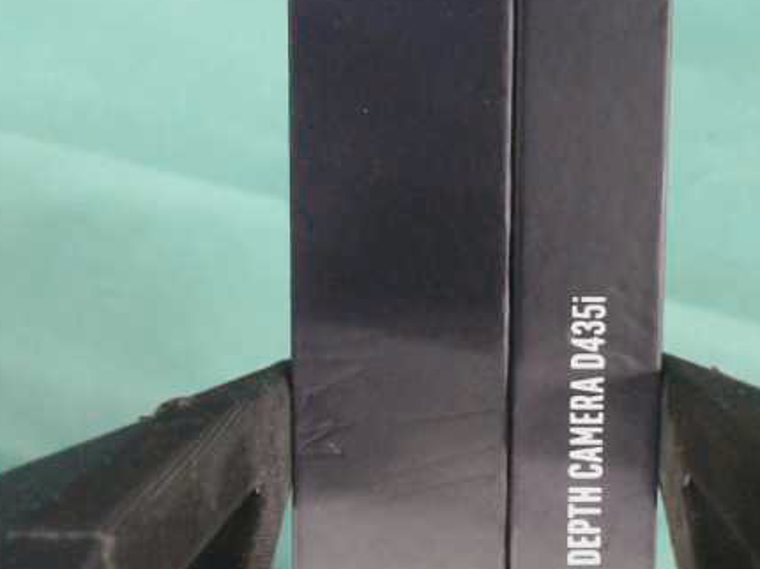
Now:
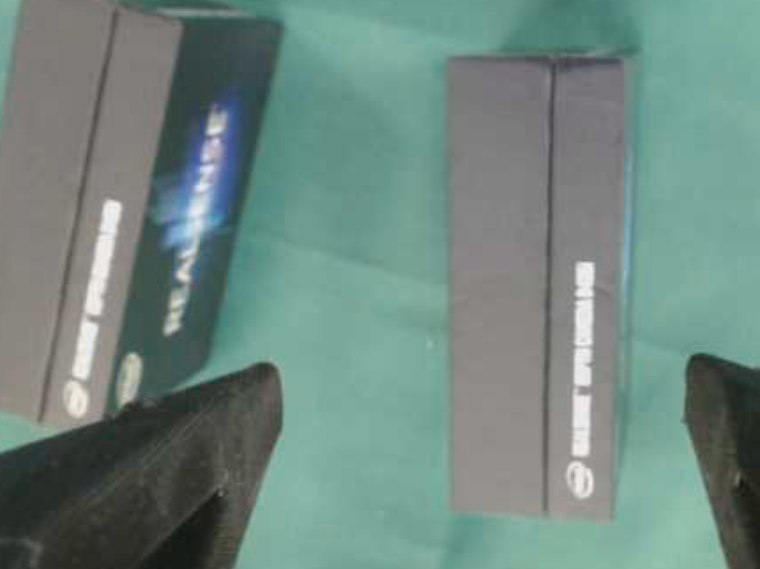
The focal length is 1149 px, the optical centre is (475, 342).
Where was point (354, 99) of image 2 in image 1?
hidden
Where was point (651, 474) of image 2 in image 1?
hidden
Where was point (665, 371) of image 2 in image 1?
hidden
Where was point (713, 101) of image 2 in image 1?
hidden
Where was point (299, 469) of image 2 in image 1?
hidden
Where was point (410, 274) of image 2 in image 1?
hidden
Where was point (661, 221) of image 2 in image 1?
hidden
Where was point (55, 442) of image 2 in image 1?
on the gripper
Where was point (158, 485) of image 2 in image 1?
on the gripper
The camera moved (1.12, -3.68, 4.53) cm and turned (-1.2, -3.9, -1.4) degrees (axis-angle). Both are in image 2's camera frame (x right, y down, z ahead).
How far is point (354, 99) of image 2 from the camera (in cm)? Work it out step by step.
Match in image 1: hidden, so can't triangulate
Depth by eye ≈ 42.3 cm
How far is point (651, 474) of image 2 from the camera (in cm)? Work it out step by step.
Match in image 1: hidden, so can't triangulate
Depth by eye ≈ 44.1 cm
